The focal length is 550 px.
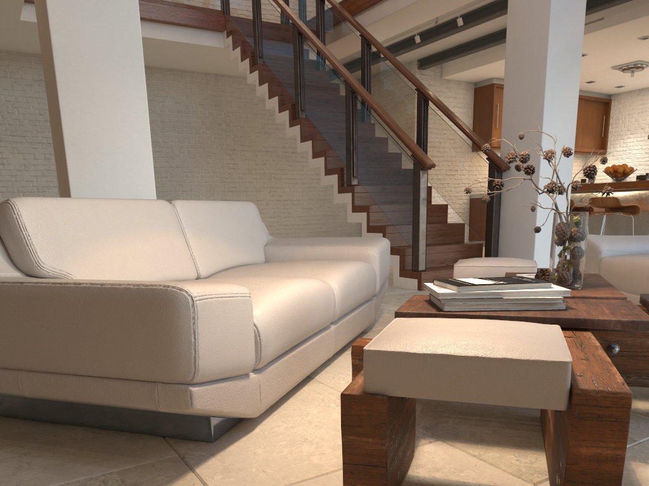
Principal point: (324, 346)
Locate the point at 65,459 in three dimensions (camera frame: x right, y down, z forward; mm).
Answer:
(-755, 331, 1610)

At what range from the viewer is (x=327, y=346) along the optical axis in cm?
241

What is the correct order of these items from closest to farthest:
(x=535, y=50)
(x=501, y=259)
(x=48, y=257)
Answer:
1. (x=48, y=257)
2. (x=501, y=259)
3. (x=535, y=50)

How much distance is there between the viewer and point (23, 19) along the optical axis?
6265mm

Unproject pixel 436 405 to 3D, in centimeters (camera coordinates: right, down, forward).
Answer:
(40, 22, 198)

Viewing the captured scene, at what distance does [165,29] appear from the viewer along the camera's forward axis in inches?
278

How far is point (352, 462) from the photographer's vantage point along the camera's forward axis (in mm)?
1206

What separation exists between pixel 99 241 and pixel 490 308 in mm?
1409

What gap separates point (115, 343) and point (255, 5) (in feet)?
21.6

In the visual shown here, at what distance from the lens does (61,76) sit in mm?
2780

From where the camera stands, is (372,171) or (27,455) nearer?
(27,455)

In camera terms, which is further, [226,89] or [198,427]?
[226,89]

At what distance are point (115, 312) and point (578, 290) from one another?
157 cm

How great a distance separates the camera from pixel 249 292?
1.65 meters

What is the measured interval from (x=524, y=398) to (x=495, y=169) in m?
4.45

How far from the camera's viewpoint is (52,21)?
272cm

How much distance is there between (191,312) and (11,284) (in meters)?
0.55

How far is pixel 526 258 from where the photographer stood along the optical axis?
498 centimetres

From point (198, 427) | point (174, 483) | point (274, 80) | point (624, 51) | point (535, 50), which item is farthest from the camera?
point (624, 51)

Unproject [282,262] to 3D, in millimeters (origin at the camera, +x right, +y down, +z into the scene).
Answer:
(-213, -425, 2831)

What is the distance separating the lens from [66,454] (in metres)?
1.64

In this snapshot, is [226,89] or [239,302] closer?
[239,302]

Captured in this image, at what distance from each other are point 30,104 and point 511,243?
6.77 m
